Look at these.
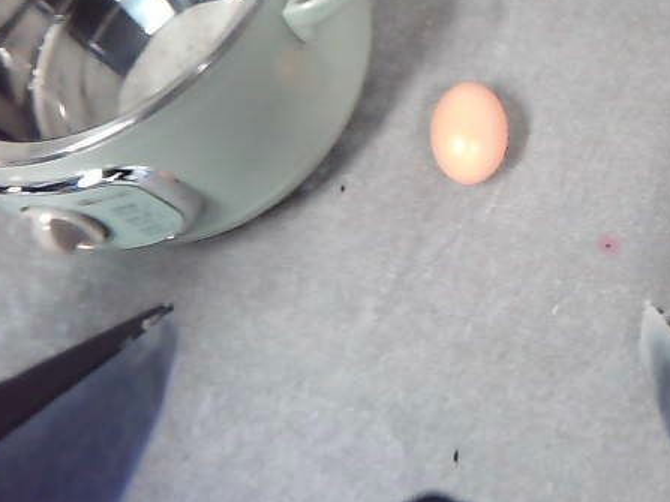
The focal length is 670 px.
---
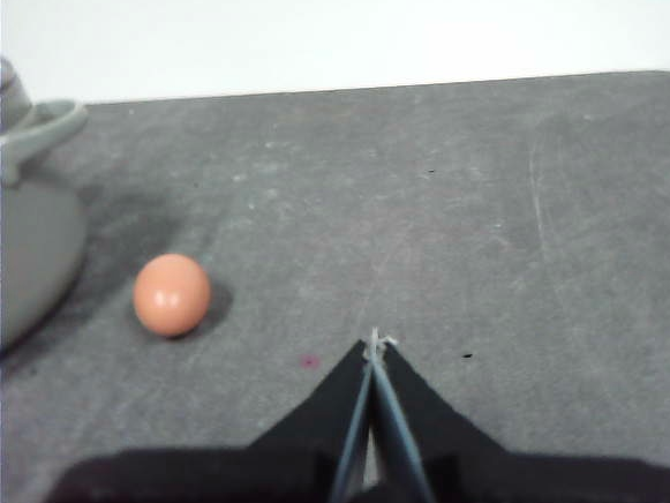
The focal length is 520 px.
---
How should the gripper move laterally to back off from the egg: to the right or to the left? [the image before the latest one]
Left
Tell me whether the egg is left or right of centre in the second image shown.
Left
